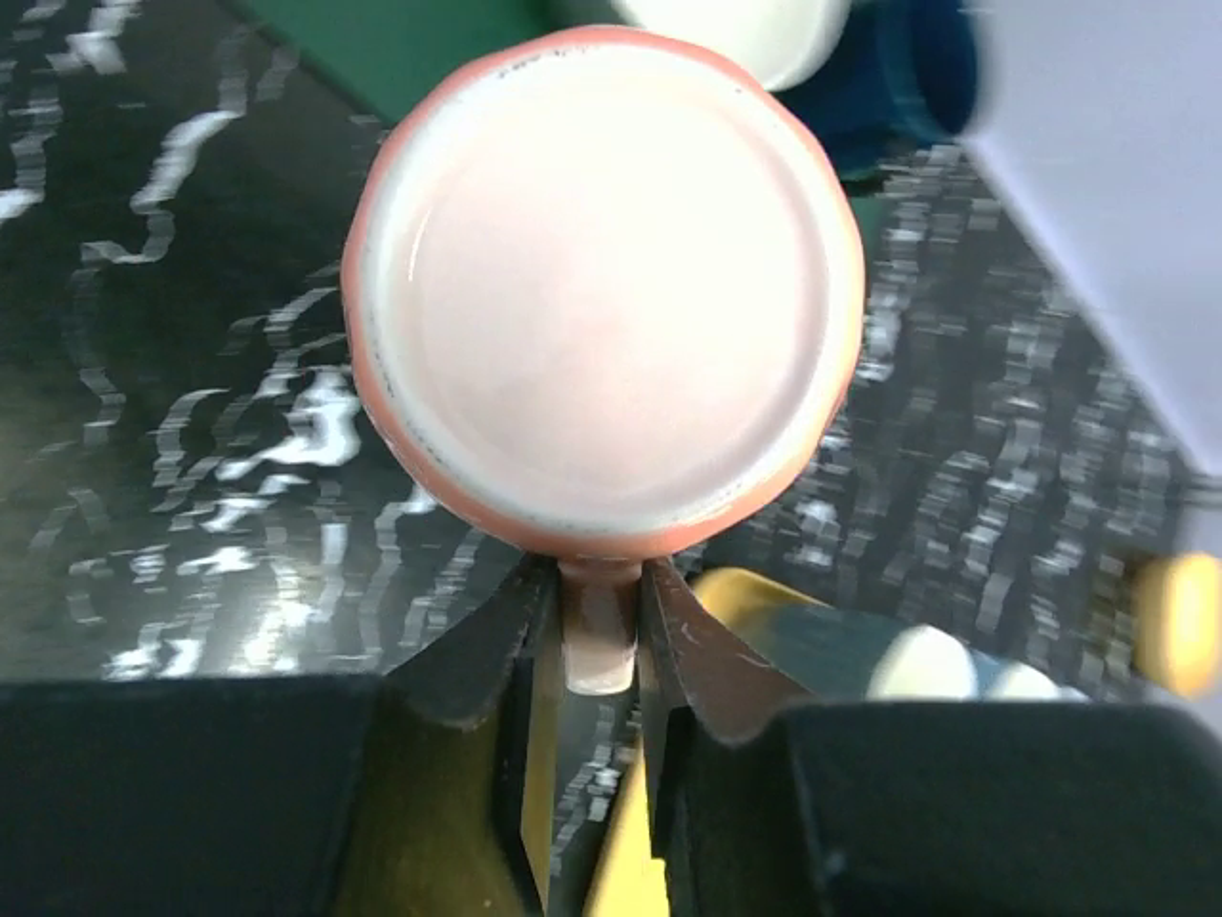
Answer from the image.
Planning a pinch grasp: is the pink ceramic mug narrower than the 200 mm finger gap? Write 1 for yes and 0 for no.
1
